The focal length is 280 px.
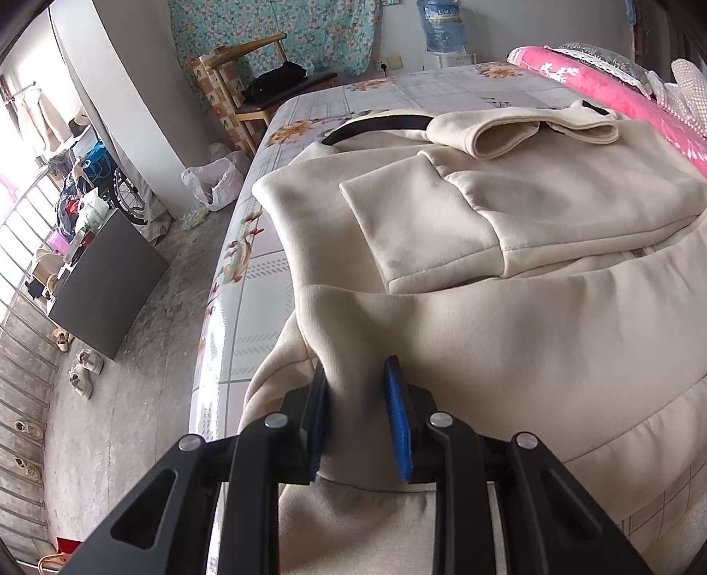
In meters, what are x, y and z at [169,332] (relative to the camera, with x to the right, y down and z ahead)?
(-0.690, 0.160, 0.893)

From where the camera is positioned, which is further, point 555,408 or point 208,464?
point 555,408

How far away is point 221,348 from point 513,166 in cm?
25.4

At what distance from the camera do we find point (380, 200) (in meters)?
0.180

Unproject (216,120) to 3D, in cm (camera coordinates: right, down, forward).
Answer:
(-83.6, -103.5, 137.0)

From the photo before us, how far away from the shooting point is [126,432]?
2.224 ft

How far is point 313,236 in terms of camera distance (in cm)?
17.2

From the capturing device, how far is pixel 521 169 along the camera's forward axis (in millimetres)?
183

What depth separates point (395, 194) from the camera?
0.589ft

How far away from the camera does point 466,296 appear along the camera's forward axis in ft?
0.394

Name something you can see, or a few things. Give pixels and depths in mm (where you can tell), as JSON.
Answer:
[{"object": "floral bedsheet", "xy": [260, 293], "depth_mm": 185}, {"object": "wooden chair", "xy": [254, 108], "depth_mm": 924}, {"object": "water jug", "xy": [438, 23]}, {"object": "dark cabinet", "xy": [108, 284]}, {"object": "large cream hoodie", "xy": [513, 247], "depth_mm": 126}]

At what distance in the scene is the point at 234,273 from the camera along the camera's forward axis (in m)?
0.206

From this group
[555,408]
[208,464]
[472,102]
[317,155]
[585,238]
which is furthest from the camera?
[472,102]

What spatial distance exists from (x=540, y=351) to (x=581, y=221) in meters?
0.097

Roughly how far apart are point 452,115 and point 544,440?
0.245 m

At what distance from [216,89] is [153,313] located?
1.234 m

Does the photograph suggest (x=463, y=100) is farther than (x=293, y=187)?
Yes

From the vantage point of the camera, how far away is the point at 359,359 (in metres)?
0.112
